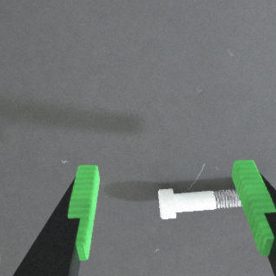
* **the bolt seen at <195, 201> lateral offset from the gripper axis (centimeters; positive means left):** -1.5
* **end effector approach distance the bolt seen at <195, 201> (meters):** 0.010
